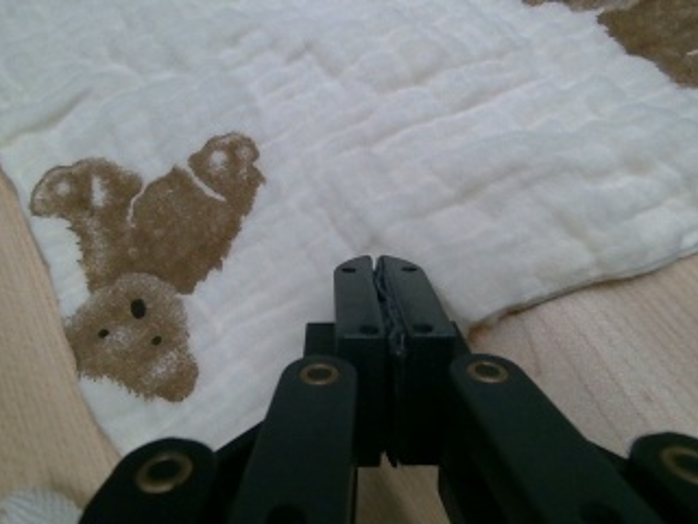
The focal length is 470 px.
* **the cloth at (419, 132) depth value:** 13.3 cm
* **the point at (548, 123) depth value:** 13.1 cm
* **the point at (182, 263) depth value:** 12.2 cm
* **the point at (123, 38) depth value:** 15.7 cm
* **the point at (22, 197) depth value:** 13.3 cm
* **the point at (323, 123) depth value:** 13.6 cm
